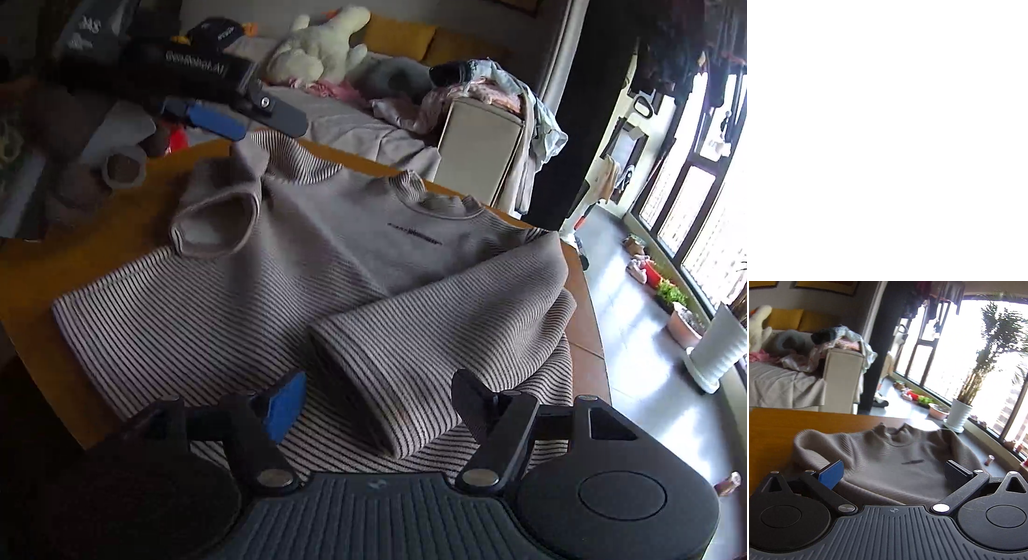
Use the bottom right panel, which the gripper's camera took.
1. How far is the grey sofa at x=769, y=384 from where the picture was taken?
roughly 74.3 cm
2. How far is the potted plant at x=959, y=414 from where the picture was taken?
roughly 190.8 cm
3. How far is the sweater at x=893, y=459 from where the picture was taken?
roughly 30.3 cm
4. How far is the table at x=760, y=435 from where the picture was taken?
roughly 24.1 cm
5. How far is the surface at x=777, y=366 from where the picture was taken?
roughly 88.8 cm
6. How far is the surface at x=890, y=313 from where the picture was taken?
roughly 129.4 cm
